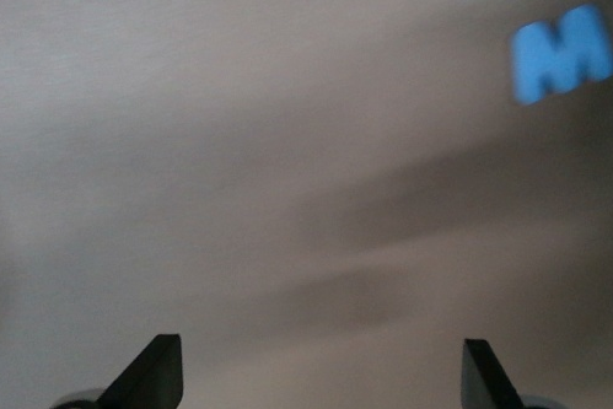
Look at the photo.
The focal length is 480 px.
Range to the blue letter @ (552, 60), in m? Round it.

Around 0.19 m.

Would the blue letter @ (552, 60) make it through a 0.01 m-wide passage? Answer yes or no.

no

